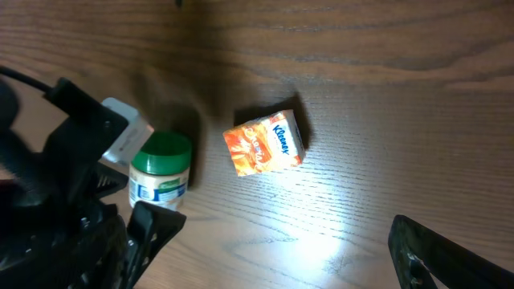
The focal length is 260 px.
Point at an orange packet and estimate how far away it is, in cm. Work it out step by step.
Position in the image: (265, 145)
Endpoints: (231, 157), (299, 134)
Size in the image = √((299 − 231)² + (157 − 134)²) = 72 px
Real size ≈ 7.5 cm
Depth = focal length × real size / size in the image = 260 × 7.5 / 72 = 27.1 cm
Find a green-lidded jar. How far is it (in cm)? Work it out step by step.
Position in the image: (161, 163)
Endpoints: (130, 167), (188, 173)
Size in the image = √((188 − 130)² + (173 − 167)²) = 58 px
Real size ≈ 6.3 cm
Depth = focal length × real size / size in the image = 260 × 6.3 / 58 = 28.2 cm
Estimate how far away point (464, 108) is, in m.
0.21
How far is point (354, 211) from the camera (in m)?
0.27
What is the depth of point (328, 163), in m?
0.27
